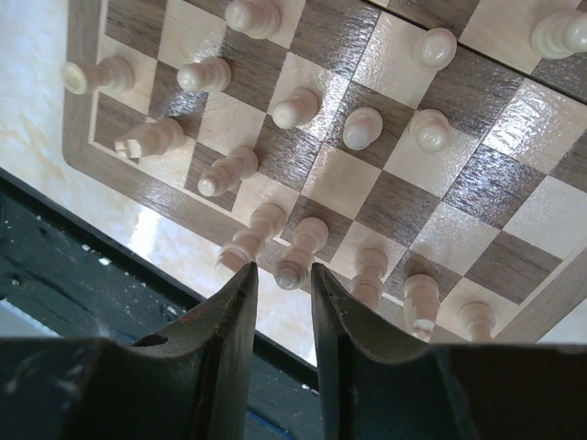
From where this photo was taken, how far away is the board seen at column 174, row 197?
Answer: 20.9 cm
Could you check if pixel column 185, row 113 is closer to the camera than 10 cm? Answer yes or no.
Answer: No
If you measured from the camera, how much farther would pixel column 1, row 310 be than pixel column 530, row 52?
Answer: 21.0 cm
